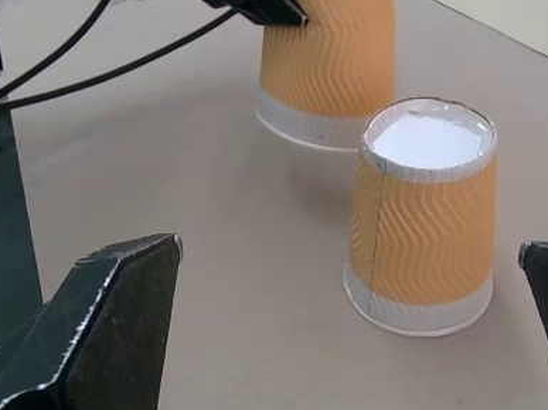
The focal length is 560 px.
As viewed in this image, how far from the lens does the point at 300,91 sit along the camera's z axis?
284 mm

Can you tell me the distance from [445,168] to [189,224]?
0.161 meters

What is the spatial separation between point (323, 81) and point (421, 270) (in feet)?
0.358

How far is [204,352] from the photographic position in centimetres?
24.8

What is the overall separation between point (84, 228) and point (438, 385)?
0.209 meters

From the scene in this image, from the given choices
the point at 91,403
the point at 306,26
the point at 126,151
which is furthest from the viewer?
the point at 126,151

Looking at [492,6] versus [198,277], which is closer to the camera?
[198,277]

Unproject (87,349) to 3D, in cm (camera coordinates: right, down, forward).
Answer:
(-2.0, 1.6, 6.2)

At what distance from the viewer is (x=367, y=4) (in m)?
0.262

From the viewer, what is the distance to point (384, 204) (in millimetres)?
216

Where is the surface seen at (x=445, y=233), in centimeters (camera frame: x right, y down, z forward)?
(6.6, 1.1, 21.1)

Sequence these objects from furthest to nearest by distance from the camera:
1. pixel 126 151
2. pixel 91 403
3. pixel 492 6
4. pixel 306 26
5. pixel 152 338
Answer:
pixel 492 6
pixel 126 151
pixel 306 26
pixel 152 338
pixel 91 403

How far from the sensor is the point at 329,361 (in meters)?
0.237

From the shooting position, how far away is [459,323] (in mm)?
241

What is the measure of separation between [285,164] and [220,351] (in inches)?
5.47

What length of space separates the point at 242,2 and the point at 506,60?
9.67 inches

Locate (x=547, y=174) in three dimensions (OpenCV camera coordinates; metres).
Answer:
(0.158, -0.018, 0.314)

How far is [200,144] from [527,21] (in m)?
0.311

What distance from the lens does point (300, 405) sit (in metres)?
0.223

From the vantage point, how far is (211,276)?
0.283m

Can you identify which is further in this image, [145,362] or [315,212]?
[315,212]

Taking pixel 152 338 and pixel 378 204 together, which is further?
pixel 378 204

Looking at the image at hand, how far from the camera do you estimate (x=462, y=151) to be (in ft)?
0.674
